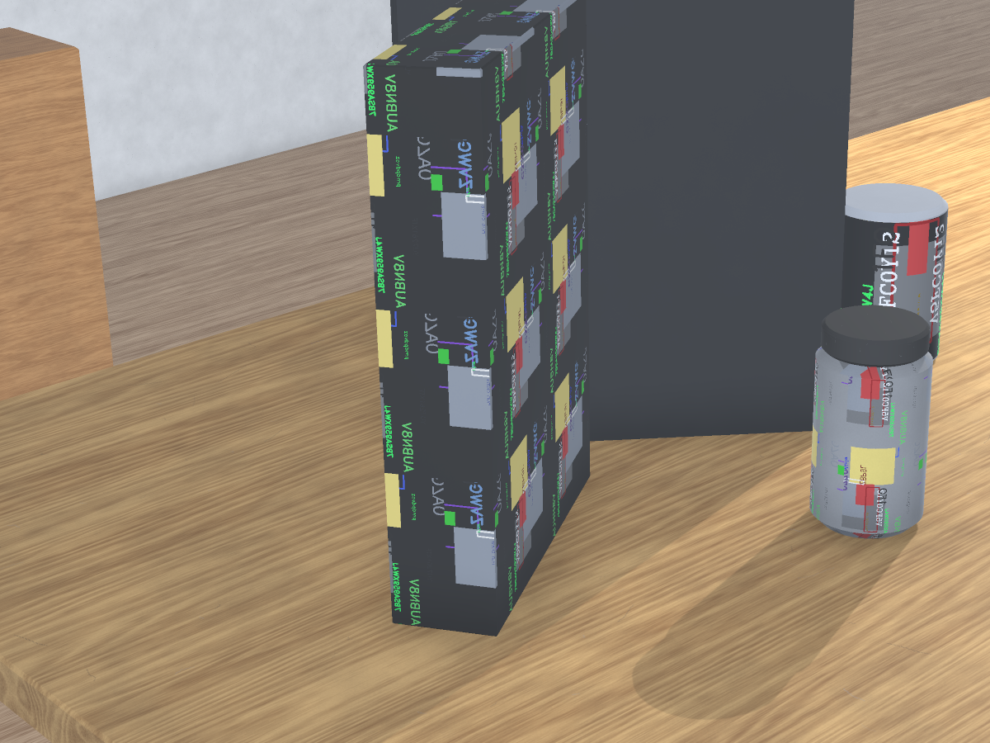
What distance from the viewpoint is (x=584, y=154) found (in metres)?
1.058

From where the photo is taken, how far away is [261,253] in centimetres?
372.1

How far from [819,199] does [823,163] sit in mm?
22

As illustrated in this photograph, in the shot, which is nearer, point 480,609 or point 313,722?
point 313,722

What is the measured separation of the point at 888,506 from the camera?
104.4 cm

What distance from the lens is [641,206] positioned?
113.1 centimetres

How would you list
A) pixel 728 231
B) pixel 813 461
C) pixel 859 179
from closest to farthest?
pixel 813 461, pixel 728 231, pixel 859 179

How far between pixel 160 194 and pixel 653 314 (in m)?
3.072

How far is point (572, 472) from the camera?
1.094 metres

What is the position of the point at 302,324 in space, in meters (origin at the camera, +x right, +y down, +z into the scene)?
(-0.138, -0.034, 1.386)

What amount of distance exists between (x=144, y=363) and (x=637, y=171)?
15.56 inches

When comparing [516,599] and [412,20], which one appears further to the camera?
[412,20]

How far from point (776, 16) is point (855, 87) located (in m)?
3.806

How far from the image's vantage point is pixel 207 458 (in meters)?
1.177

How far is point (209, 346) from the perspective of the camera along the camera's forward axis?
1350mm

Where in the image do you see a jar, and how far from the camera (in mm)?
[870, 421], 1025 mm

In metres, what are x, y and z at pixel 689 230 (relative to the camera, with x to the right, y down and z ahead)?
(0.114, -0.083, 1.138)

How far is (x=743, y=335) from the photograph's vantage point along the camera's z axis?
1165mm
